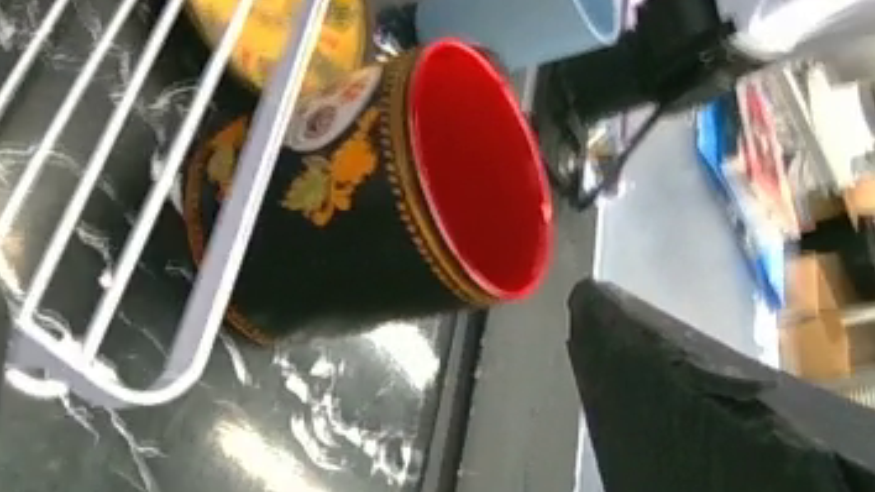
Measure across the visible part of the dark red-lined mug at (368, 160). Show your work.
Actual size ≈ 9.2 cm
Edges: (352, 75), (400, 318)
Size in pixels = √((400 − 352)² + (318 − 75)²) = 248 px
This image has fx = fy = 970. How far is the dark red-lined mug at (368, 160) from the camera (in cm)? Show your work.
Distance from the camera = focal length × actual size / size in pixels = 970 × 9.2 / 248 = 36.0 cm
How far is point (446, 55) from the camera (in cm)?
37.4
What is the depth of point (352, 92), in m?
0.359
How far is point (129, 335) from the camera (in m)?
0.345
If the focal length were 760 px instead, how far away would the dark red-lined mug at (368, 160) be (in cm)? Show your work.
Distance from the camera = focal length × actual size / size in pixels = 760 × 9.2 / 248 = 28.2 cm
